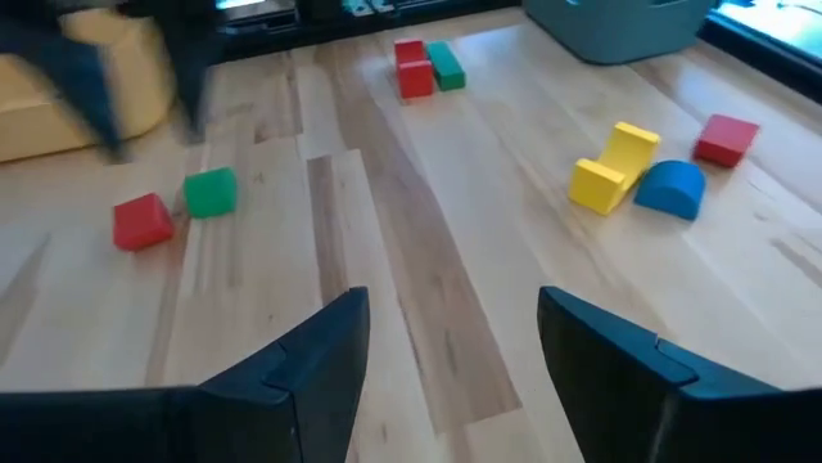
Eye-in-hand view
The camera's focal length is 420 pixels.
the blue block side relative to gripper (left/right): Right
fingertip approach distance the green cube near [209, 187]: 19.7 centimetres
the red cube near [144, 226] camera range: 27.4 centimetres
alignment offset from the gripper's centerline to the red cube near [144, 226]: 19.2 centimetres left and 3.7 centimetres down
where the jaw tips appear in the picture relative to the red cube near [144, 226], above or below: Below
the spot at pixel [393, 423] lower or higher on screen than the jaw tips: Lower
